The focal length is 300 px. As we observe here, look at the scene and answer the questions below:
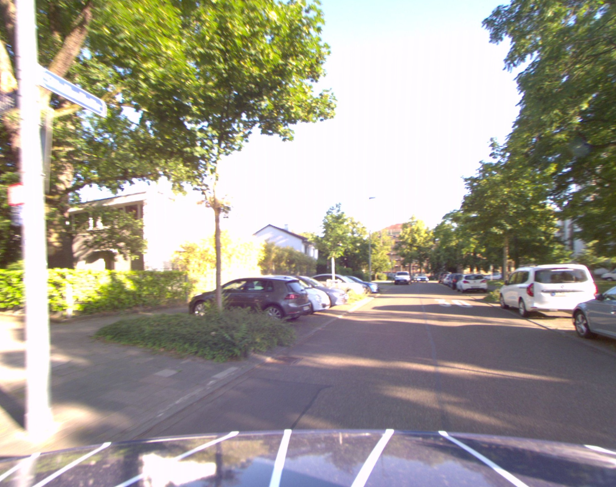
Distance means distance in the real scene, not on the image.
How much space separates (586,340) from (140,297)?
42.8ft

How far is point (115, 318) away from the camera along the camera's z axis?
9.39m

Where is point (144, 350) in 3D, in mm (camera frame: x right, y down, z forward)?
(-3408, 2215, 5816)

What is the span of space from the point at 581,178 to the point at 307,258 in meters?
26.4

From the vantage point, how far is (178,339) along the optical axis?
5897 millimetres

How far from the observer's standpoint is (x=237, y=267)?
17.2m

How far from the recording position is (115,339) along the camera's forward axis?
6.24 meters

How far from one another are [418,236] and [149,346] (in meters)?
79.9

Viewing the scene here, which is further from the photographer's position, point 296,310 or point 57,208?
point 57,208

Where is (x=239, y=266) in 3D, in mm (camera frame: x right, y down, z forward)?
(-4091, 1356, 17424)

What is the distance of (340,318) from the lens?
1097 cm

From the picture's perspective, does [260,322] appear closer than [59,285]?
Yes

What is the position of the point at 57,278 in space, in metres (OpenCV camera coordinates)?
(-7.52, 1.04, 8.47)

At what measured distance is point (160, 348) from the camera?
576 cm

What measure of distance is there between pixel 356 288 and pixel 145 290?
12375mm

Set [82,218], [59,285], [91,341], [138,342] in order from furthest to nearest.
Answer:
[82,218] → [59,285] → [91,341] → [138,342]

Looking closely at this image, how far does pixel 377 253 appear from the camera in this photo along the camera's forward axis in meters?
65.2

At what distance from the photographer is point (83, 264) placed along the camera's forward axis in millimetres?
18473

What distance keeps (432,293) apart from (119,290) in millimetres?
21757

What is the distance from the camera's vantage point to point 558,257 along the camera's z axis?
4501cm

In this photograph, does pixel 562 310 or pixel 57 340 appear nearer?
pixel 57 340

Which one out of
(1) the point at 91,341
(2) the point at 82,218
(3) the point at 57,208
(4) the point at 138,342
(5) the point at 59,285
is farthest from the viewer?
(2) the point at 82,218

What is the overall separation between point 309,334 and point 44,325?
7.84 m
